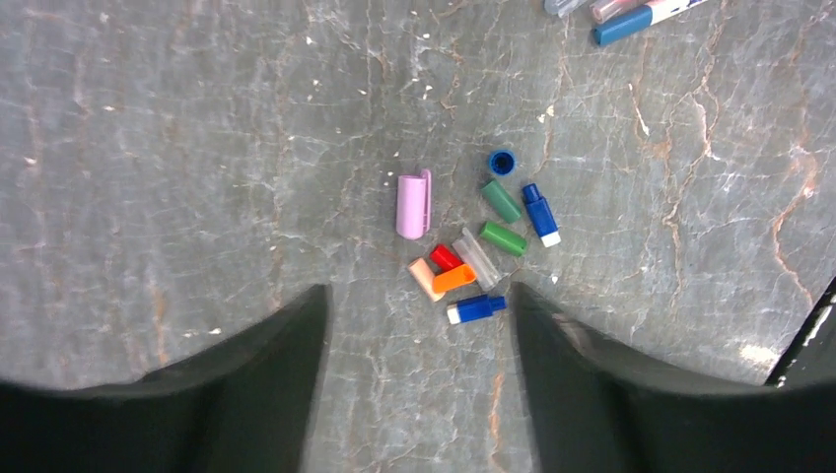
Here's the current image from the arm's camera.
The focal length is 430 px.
end effector lateral offset to the orange cap @ [459, 276]: Right: 0.025 metres.
the pen @ [631, 24] left or right of hand: Right.
the orange cap @ [459, 276] ahead of fingertips along the tool axis: 0.075 metres.
side offset from the gripper to the pink cap @ [413, 184]: Left: 0.004 metres.
forward reach from the gripper tips to the pink cap @ [413, 184]: 0.115 metres.
